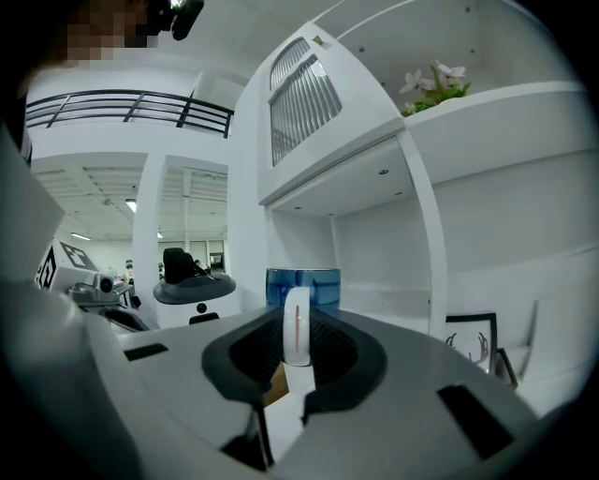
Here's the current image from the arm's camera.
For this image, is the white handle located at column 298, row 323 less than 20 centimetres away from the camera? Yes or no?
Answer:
yes
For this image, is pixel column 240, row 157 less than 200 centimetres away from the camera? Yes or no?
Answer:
yes
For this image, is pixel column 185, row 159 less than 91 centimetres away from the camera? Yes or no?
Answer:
no
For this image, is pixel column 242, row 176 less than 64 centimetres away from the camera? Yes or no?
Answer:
no
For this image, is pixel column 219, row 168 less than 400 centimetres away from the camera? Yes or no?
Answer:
yes
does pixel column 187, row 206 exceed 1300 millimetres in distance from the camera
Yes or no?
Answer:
yes
